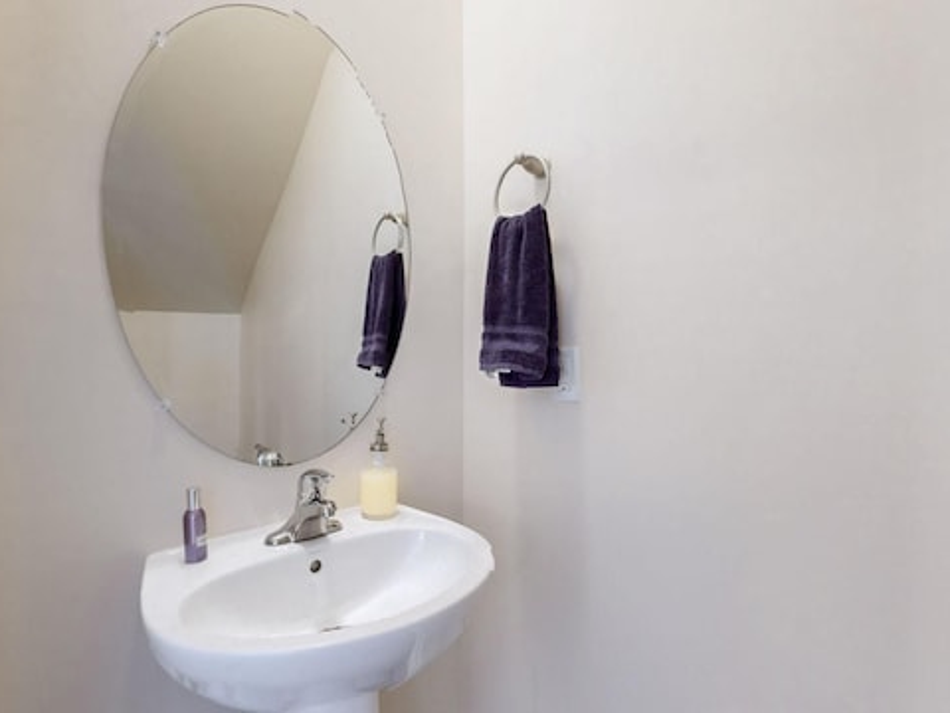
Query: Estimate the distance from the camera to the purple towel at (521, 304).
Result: Its depth is about 41.1 inches.
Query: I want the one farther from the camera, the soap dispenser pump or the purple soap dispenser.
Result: The soap dispenser pump is further away.
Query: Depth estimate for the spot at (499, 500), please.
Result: I'd estimate 47.3 inches.
